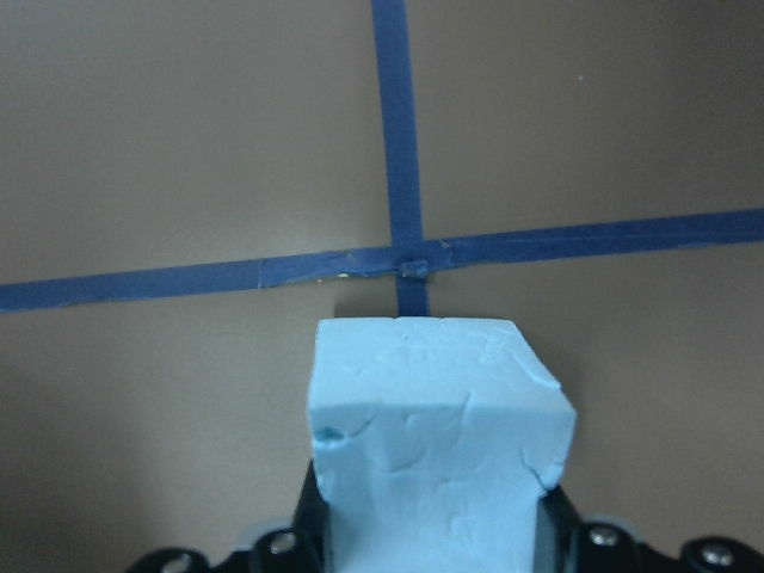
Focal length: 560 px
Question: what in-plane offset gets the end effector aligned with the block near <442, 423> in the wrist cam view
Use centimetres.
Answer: 0.2 centimeters right and 2.9 centimeters up, roughly.

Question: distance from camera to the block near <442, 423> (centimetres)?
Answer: I'd say 12.8 centimeters.

